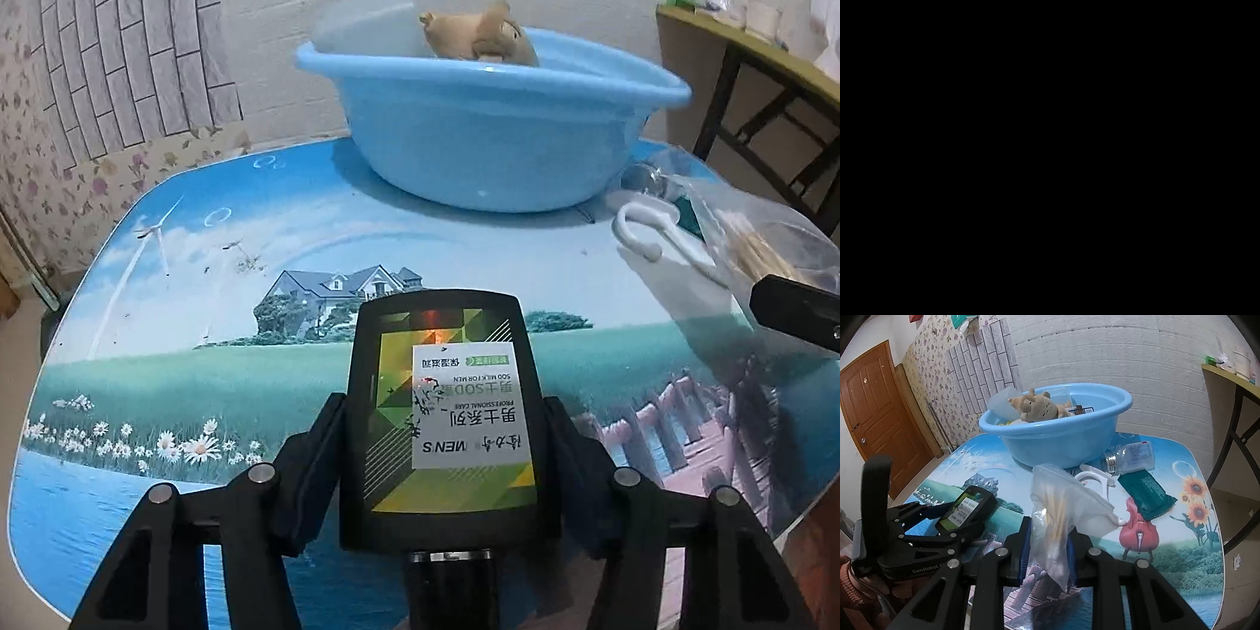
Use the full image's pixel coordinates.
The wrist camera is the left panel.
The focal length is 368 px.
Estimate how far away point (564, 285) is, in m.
0.17
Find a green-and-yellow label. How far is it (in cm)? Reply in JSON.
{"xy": [440, 402], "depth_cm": 10.2}
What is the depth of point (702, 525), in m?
0.06
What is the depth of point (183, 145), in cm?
64.6
